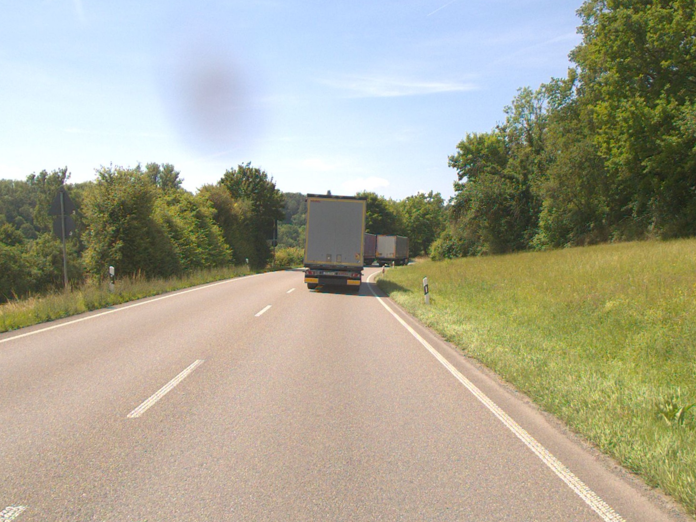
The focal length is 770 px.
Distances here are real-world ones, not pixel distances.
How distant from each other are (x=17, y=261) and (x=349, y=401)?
6861cm

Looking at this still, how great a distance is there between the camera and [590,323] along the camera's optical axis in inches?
594

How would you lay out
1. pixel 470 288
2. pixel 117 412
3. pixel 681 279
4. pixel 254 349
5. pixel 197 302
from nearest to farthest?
1. pixel 117 412
2. pixel 254 349
3. pixel 681 279
4. pixel 197 302
5. pixel 470 288

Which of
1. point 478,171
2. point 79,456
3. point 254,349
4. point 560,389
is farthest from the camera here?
point 478,171

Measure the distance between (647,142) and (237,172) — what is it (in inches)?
1425

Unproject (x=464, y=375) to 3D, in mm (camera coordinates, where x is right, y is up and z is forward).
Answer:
(1567, -1466, 10373)

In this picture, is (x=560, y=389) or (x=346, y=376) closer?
(x=560, y=389)

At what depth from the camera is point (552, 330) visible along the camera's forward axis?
15.1 metres

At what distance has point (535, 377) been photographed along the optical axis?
29.7 feet

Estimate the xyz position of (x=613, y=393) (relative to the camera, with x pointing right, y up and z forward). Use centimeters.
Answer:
(268, -128, 775)

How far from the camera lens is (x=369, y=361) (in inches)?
450

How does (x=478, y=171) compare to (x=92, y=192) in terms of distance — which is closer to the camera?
(x=92, y=192)

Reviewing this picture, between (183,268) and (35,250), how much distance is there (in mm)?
44186

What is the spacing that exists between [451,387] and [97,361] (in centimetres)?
500

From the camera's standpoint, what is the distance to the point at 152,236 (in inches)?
1402

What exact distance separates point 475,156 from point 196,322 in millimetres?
64392

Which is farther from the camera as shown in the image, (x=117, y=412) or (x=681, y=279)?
(x=681, y=279)

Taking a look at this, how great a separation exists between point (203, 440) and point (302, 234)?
25.4m

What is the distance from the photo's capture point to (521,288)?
25.0 meters

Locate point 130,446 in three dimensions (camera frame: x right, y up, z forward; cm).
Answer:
(-175, -142, 621)

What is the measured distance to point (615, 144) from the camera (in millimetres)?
43649

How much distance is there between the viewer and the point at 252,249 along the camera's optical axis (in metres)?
63.6

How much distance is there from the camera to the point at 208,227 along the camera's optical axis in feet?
160
